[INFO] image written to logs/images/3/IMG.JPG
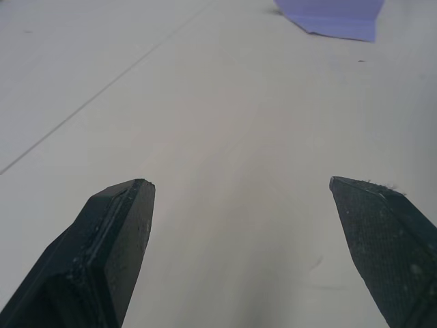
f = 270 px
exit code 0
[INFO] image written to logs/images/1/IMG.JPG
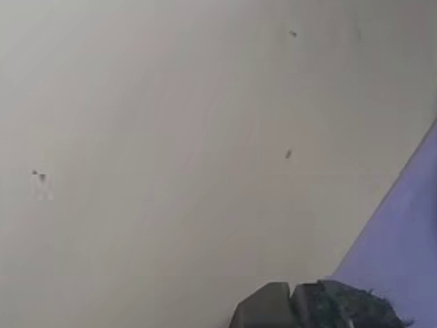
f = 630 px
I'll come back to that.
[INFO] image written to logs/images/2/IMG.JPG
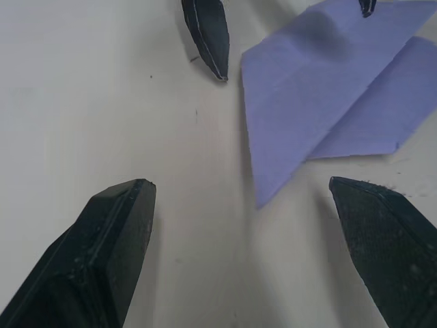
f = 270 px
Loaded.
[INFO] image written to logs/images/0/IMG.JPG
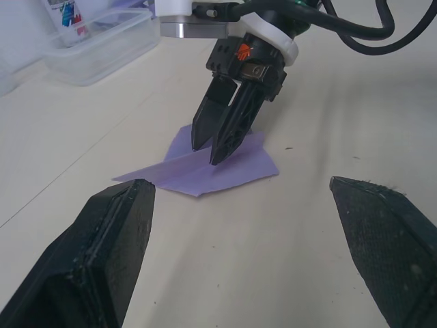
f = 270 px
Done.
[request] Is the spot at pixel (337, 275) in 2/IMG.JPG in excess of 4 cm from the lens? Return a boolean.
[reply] True
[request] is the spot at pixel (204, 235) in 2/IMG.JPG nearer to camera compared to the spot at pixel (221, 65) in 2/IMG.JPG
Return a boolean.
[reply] True
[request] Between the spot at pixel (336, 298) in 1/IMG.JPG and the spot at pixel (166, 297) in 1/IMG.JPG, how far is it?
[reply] 3.1 cm or so.
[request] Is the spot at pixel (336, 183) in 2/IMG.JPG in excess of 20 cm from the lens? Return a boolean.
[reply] False
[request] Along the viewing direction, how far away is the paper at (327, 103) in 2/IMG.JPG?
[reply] The depth is 12.0 cm.
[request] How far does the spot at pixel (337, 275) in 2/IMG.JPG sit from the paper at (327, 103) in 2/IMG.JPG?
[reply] They're about 7.2 cm apart.
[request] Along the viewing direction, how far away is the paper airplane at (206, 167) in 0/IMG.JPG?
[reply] Its depth is about 25.8 cm.
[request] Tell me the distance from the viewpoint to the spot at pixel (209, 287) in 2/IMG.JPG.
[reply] 10.6 cm, roughly.
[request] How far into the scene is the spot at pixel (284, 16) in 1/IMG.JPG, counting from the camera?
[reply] Somewhere near 13.3 cm.
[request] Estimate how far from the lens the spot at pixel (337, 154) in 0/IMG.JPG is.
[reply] 25.4 cm from the camera.
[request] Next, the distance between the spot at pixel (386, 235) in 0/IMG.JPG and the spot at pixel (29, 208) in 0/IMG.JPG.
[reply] 33.2 cm
